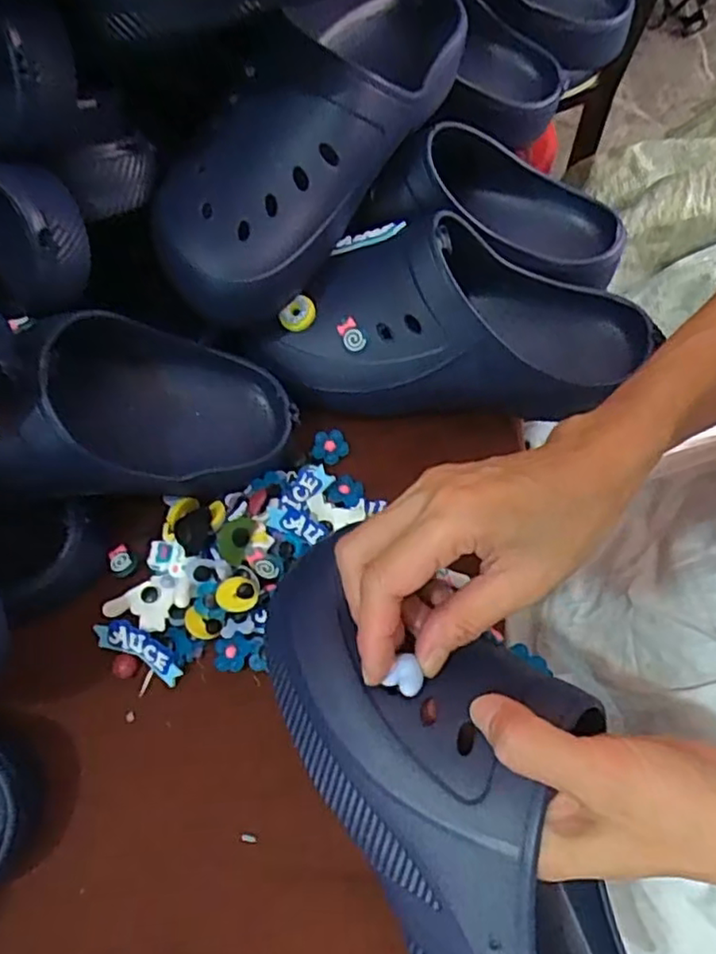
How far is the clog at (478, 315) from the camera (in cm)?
41.9
